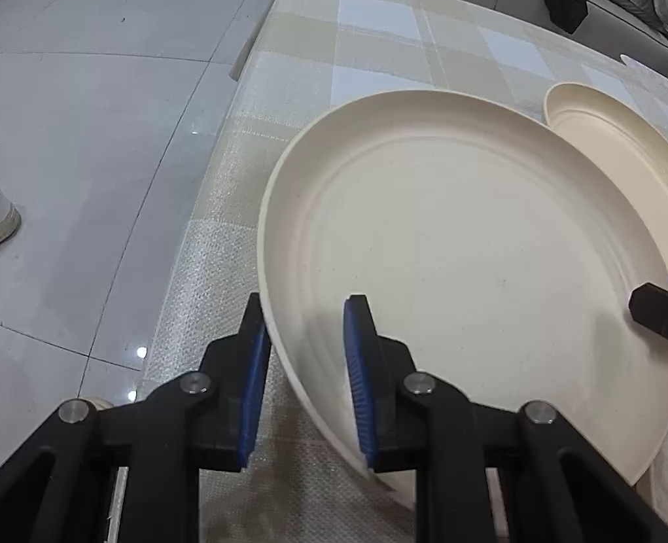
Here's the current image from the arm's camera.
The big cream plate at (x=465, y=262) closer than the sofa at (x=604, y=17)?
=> yep
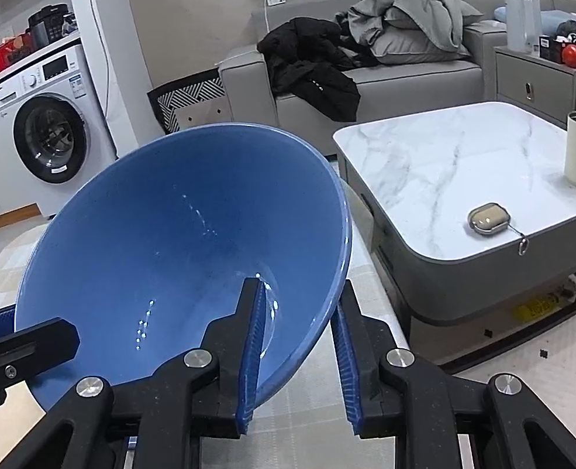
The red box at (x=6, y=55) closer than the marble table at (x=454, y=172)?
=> nope
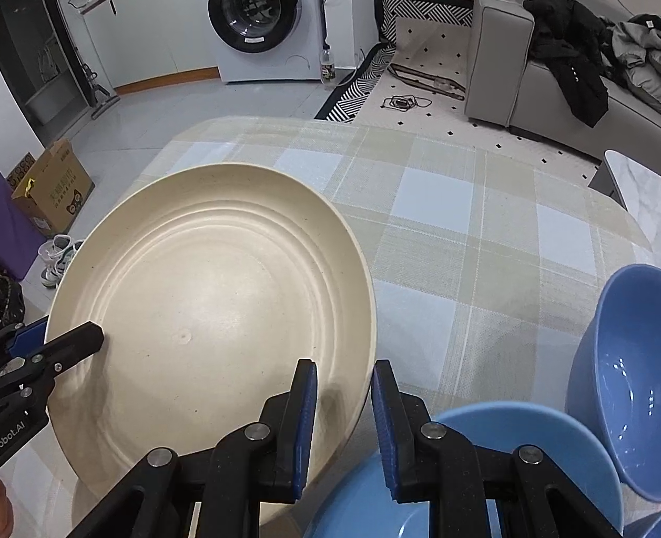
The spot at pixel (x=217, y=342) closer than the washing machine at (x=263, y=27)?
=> yep
